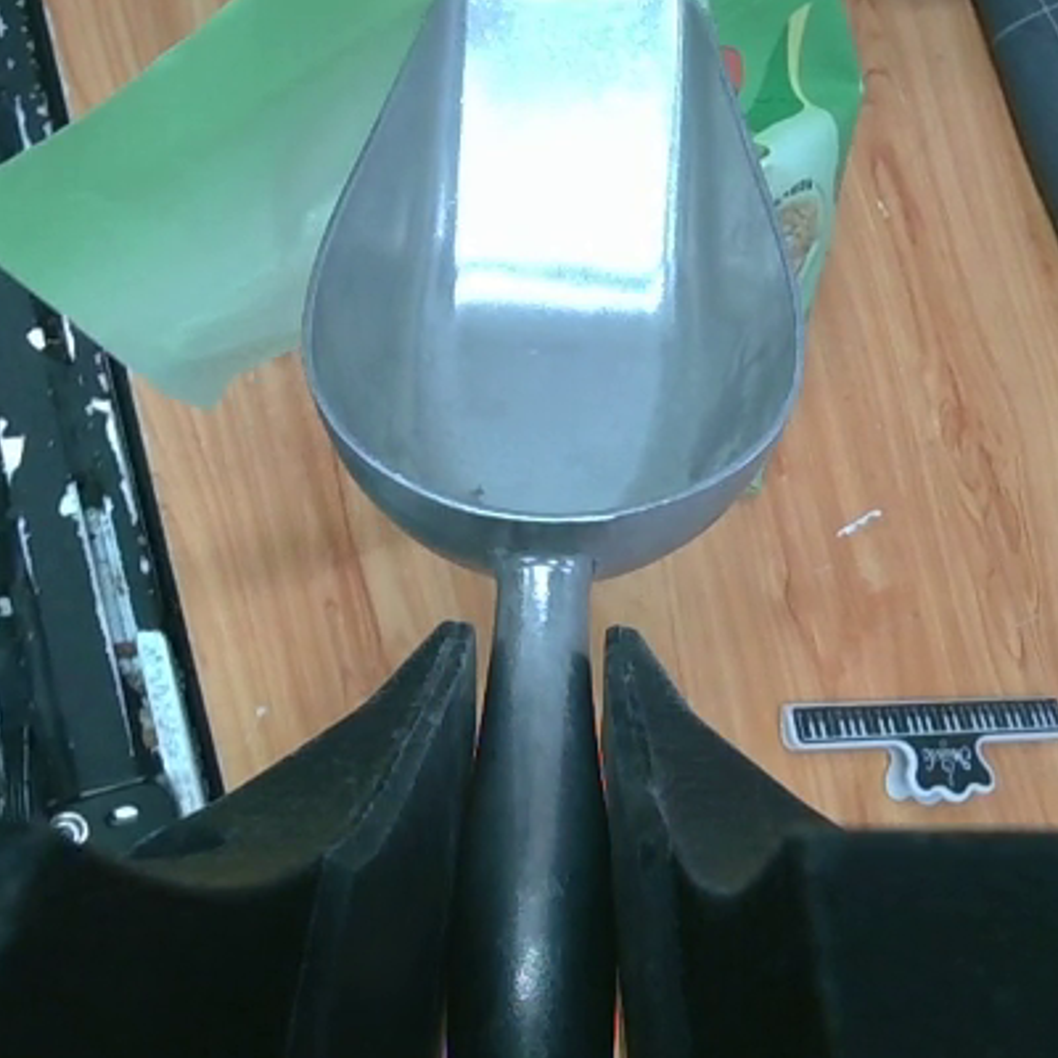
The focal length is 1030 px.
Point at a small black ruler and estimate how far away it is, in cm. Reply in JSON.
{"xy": [937, 739], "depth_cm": 46.3}
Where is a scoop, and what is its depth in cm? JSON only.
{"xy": [554, 334], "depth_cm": 18.3}
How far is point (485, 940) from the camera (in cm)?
11.0
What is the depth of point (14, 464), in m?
0.372
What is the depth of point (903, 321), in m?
0.497
